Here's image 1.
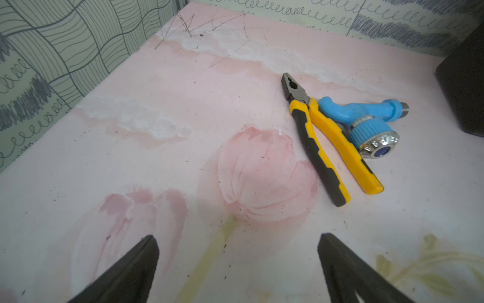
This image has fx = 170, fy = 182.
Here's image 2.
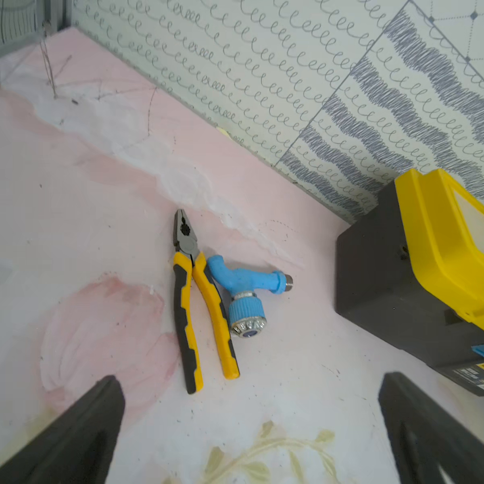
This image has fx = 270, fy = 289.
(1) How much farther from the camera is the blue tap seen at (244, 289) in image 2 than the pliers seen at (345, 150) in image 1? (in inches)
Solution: 4
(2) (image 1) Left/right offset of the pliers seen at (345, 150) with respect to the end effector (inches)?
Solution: right by 5
